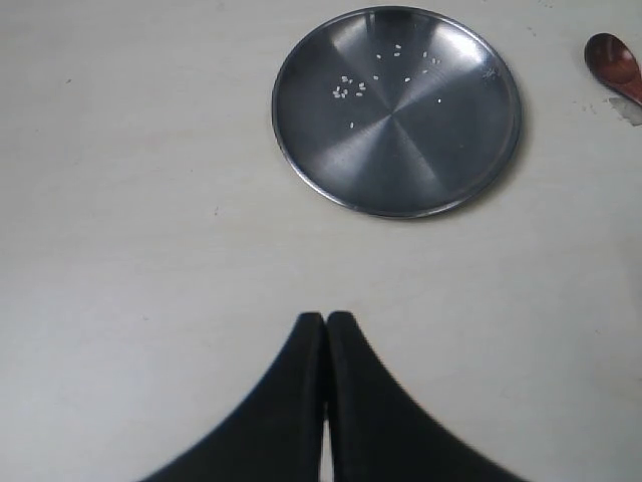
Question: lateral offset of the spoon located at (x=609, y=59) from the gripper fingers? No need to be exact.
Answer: 0.25 m to the right

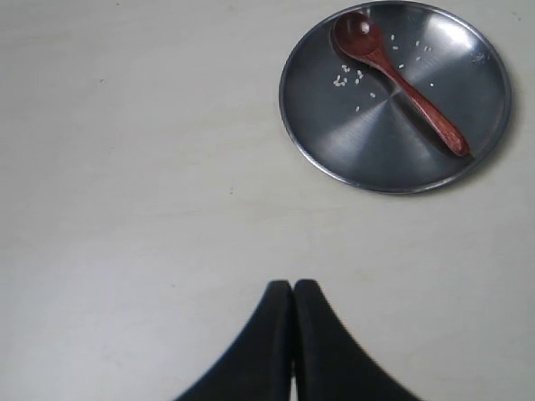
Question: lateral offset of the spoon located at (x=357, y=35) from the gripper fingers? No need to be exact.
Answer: 0.07 m to the right

